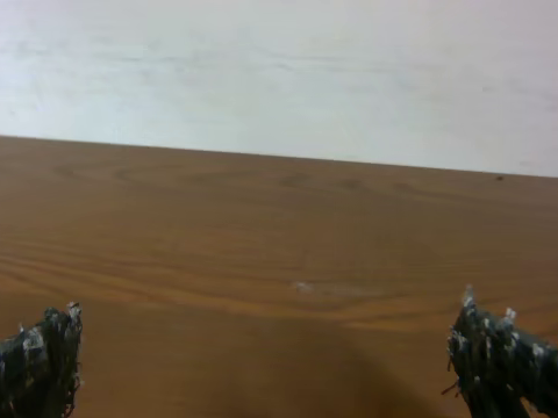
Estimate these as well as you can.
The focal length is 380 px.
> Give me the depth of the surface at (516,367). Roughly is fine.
Roughly 7cm.
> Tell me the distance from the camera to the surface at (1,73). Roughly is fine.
Roughly 57cm.
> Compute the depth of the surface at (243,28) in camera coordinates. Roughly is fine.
Close to 53cm.
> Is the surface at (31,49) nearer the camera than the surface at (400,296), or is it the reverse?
The surface at (400,296) is closer to the camera.
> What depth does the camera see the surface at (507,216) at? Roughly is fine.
It's 50cm away.
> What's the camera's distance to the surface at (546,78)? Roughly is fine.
Roughly 55cm.
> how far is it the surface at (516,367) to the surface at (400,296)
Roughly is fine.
approx 30cm
